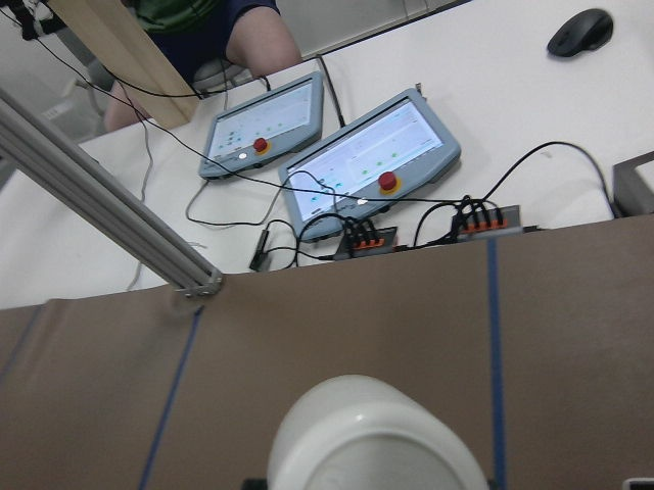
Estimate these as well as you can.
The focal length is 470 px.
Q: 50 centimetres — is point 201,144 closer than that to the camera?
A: no
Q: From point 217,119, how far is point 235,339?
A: 63.8 centimetres
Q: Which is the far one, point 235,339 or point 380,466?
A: point 235,339
